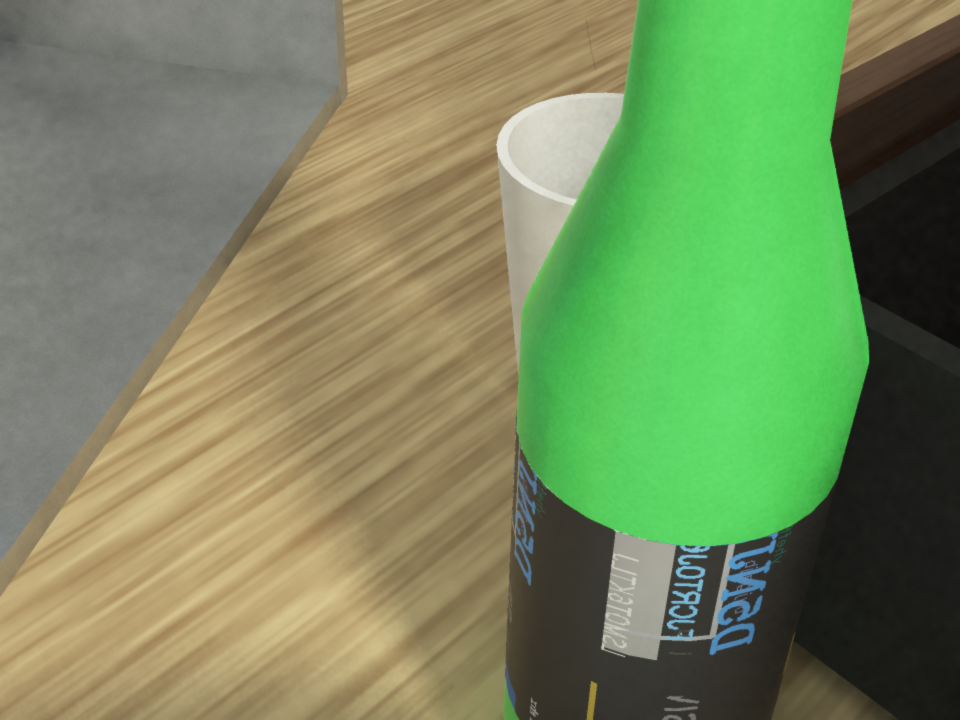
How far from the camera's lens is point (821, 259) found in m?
0.19

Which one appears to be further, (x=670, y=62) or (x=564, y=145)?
(x=564, y=145)

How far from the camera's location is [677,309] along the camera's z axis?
191 millimetres

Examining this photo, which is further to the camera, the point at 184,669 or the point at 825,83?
the point at 184,669

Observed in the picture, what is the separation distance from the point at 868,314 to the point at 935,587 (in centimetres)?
6.5

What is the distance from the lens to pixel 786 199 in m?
0.19

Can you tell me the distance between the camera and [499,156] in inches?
13.84

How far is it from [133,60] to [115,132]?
65mm

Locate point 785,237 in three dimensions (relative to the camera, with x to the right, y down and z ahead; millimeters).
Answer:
(45, -18, 188)

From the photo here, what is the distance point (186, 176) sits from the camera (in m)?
0.50

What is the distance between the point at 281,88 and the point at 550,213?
0.830ft

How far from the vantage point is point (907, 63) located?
306 millimetres

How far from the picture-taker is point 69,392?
0.40 m

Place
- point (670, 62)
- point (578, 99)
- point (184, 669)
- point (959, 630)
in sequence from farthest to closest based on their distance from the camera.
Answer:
point (578, 99), point (184, 669), point (959, 630), point (670, 62)

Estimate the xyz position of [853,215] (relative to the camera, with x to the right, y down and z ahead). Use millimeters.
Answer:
(88, -34, 298)

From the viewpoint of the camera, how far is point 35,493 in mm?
364

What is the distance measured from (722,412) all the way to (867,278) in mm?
144

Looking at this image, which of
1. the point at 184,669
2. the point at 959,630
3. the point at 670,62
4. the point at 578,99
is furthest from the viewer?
the point at 578,99

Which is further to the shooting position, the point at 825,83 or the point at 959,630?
the point at 959,630

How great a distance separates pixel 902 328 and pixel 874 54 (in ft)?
1.27

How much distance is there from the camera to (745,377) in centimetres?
19.4

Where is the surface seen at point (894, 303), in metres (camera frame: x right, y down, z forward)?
(0.112, -0.015, 0.343)

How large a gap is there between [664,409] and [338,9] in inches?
15.24
